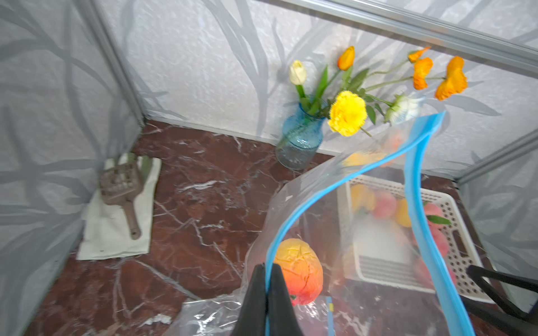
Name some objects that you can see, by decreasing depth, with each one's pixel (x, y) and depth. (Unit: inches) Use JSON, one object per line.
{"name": "orange peach", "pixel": [429, 209], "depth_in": 21.6}
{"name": "blue glass vase", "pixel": [302, 135], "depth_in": 20.3}
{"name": "orange peach", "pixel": [441, 242], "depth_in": 19.5}
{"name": "brown spatula", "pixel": [119, 184], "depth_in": 18.1}
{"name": "white cloth", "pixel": [106, 234], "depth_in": 16.4}
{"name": "white flower", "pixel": [405, 108], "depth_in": 16.2}
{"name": "yellow flower", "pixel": [346, 60], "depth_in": 16.0}
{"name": "yellow flower", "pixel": [297, 72], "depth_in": 14.3}
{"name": "orange flower", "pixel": [455, 82], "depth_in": 14.1}
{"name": "yellow flower", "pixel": [348, 114], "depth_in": 13.8}
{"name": "orange flower", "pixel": [422, 67], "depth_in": 12.5}
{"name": "orange flower", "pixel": [413, 57], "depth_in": 11.5}

